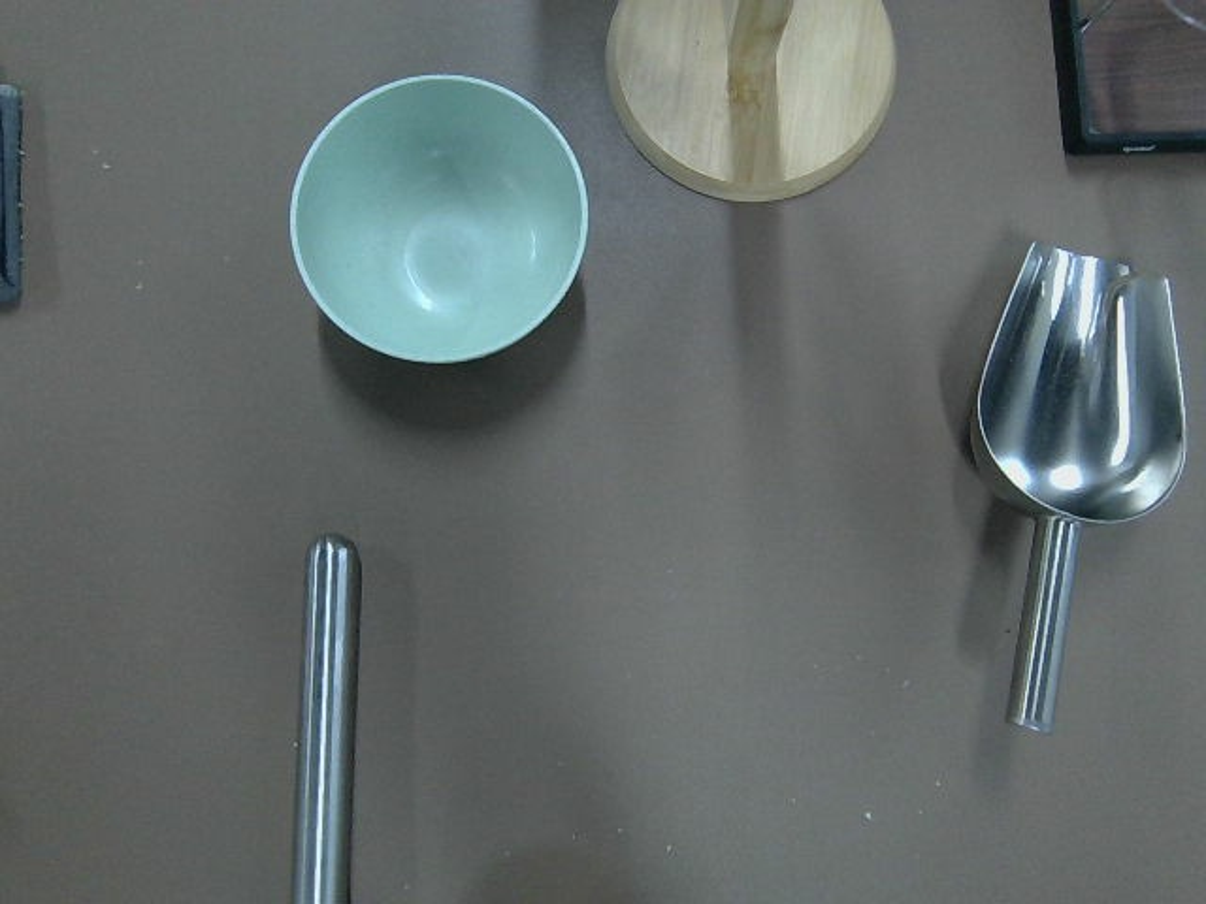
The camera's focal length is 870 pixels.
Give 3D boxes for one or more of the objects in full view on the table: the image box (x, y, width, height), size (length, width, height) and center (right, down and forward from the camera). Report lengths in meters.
1. metal scoop: [970, 243, 215, 490], [0.225, 0.094, 0.054], [0.211, 0.009, 0.410] m
2. light green bowl: [290, 75, 298, 288], [0.130, 0.128, 0.053], [-0.075, -0.107, 0.423] m

